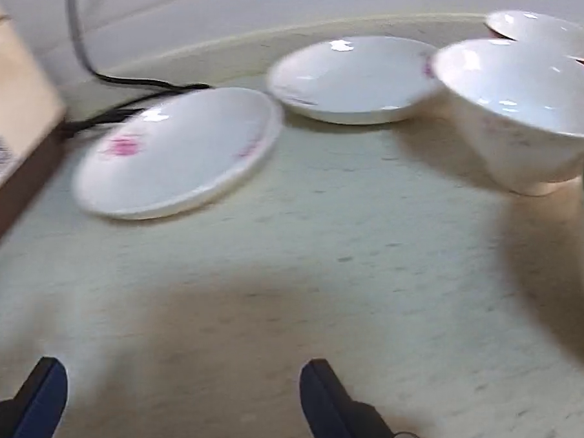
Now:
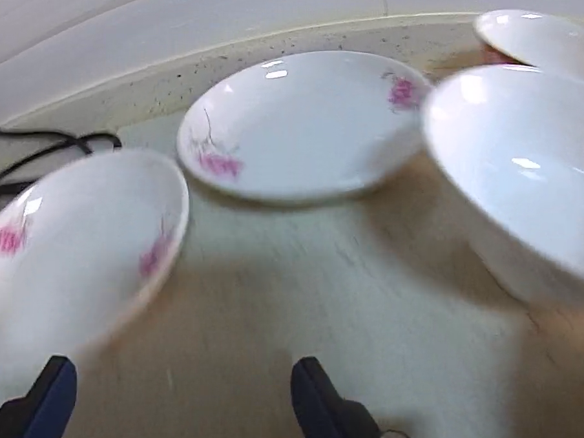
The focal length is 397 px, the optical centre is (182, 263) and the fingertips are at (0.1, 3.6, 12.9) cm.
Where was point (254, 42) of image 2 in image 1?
[324, 26]
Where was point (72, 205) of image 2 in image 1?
[182, 121]
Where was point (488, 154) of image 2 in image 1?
[483, 93]
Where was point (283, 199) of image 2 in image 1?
[345, 118]
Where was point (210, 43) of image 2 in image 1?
[290, 23]
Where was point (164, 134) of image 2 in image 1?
[252, 83]
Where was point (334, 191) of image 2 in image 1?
[382, 113]
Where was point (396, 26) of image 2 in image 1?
[432, 21]
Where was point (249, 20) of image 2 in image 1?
[322, 7]
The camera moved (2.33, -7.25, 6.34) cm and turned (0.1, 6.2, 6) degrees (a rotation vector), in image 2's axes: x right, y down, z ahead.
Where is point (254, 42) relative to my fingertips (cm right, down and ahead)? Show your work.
In image 1: (324, 26)
Lens distortion: too large to triangulate
Depth: about 25.0 cm
Right of the camera: about 5.2 cm
Down from the camera: about -15.8 cm
From the fingertips = (right, down, depth) - fingertips = (5.2, -15.8, 25.0) - (0.1, 3.6, 12.9) = (5.1, -19.4, 12.1) cm
If I closed now, would that point be between the fingertips? no
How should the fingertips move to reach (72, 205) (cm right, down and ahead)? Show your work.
In image 1: (182, 121)
Lens distortion: too large to triangulate
Depth: about 25.1 cm
Right of the camera: about -7.2 cm
Down from the camera: about -3.8 cm
From the fingertips = (right, down, depth) - fingertips = (-7.2, -3.8, 25.1) - (0.1, 3.6, 12.9) = (-7.3, -7.4, 12.2) cm
If I closed now, would that point be between the fingertips? no
